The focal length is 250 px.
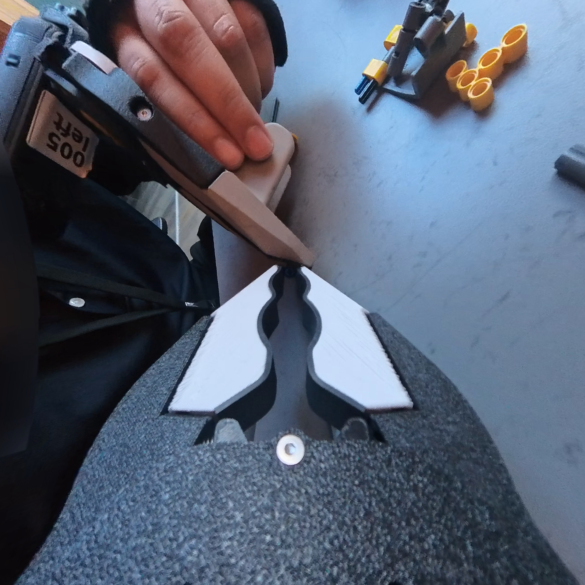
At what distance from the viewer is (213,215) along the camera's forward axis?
0.162 metres

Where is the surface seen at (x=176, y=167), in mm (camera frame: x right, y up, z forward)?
(-52, 56, 110)

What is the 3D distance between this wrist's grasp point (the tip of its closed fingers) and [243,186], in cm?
5.6

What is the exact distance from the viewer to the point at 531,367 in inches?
3.17

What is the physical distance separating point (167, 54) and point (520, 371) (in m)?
0.192

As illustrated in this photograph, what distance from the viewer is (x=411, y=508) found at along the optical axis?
44 mm

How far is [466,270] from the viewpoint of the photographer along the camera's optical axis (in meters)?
0.098

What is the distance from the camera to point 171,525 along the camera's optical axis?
0.041m

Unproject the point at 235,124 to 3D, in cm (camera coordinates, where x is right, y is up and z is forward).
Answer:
(-2.9, 8.5, 12.4)

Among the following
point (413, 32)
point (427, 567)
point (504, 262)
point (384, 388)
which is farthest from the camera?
point (413, 32)

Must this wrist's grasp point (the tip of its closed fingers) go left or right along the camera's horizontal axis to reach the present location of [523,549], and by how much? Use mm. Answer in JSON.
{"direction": "right", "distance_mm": 40}

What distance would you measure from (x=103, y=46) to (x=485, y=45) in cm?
17.5

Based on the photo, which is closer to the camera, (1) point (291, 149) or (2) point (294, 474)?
(2) point (294, 474)

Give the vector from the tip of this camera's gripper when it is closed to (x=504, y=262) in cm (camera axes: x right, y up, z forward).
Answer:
(7.8, -0.3, -6.3)

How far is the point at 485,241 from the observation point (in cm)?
9.5

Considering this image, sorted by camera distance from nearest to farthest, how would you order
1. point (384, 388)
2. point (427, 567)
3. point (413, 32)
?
1. point (427, 567)
2. point (384, 388)
3. point (413, 32)

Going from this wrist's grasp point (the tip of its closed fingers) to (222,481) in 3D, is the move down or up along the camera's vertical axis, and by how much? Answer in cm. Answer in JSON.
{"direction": "down", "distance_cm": 5.0}

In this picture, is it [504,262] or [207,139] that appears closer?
[504,262]

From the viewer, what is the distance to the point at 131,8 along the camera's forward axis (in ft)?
0.365

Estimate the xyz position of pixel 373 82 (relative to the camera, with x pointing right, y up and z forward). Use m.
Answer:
(0.044, 0.116, 0.135)

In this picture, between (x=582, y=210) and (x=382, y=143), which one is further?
(x=382, y=143)

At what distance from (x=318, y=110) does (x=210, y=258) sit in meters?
0.321

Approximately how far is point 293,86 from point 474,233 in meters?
0.193

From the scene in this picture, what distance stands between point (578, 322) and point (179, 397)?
0.120 meters

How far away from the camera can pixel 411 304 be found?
11.1 centimetres

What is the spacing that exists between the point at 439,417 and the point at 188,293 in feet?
1.039

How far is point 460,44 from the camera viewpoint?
0.347 ft
